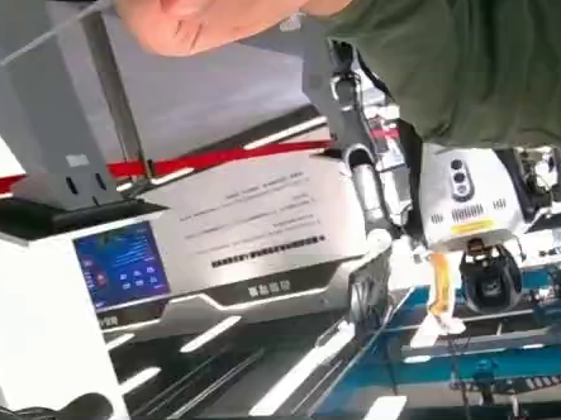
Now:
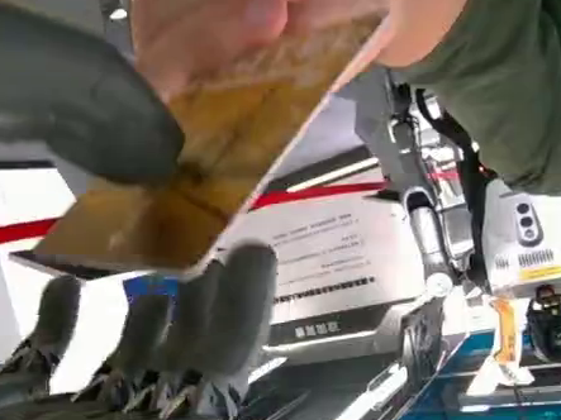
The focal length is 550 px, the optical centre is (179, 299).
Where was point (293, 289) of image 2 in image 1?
[247, 248]
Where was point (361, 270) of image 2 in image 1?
[311, 228]
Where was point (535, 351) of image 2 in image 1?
[467, 302]
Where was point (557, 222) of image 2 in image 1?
[487, 177]
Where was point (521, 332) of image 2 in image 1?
[454, 284]
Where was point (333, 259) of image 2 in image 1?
[285, 218]
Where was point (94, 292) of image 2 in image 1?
[39, 255]
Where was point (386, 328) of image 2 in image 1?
[336, 285]
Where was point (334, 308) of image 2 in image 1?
[286, 266]
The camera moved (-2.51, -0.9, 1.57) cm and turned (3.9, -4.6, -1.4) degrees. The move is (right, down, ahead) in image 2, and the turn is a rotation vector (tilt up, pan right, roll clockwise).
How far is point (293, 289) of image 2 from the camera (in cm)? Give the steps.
In image 1: (247, 248)
Lens distortion: small
Without the rotation = (247, 248) rotated by (-3.9, 4.6, 1.4) degrees = (293, 287)
Parallax in y = 287 − 289 = -2 px, too small to triangulate
Depth by eye ≈ 751.7 cm
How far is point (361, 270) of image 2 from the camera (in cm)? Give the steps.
In image 1: (311, 228)
Lens distortion: small
Without the rotation = (311, 228) rotated by (-3.9, 4.6, 1.4) degrees = (359, 268)
Parallax in x = 359 − 361 = -2 px, too small to triangulate
Depth by eye ≈ 699.0 cm
